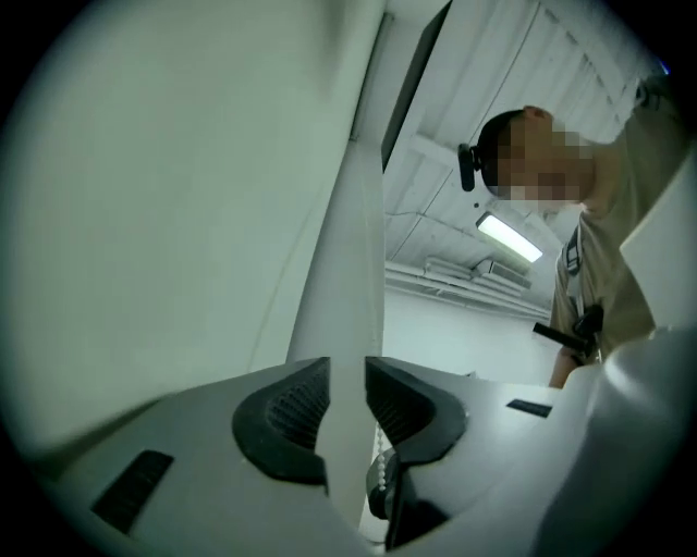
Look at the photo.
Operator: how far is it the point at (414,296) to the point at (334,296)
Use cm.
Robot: Roughly 216.9 cm
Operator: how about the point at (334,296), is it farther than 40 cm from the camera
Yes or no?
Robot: No
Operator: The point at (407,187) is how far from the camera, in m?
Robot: Roughly 1.412 m
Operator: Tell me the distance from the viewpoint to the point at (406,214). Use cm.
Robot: Roughly 166.3 cm
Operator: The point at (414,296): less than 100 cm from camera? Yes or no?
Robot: No
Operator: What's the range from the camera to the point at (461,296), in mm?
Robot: Roughly 2281 mm
